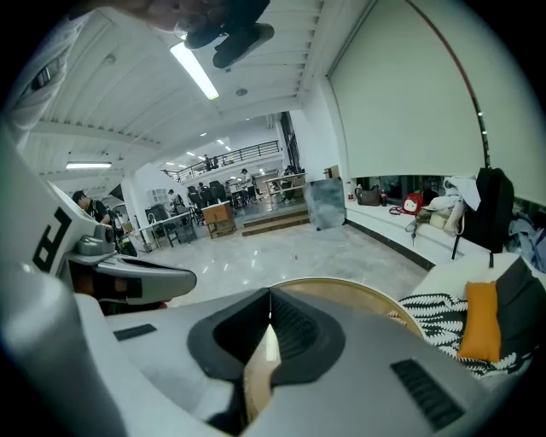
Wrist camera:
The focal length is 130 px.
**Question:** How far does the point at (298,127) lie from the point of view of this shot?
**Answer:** 10.1 ft

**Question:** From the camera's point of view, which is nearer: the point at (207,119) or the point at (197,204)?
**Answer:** the point at (207,119)

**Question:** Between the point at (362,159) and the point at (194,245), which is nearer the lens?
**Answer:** the point at (362,159)

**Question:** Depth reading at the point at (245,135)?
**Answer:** 13.0 ft

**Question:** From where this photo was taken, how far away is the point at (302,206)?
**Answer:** 9.7 ft

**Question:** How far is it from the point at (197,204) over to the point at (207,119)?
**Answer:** 7.4 ft

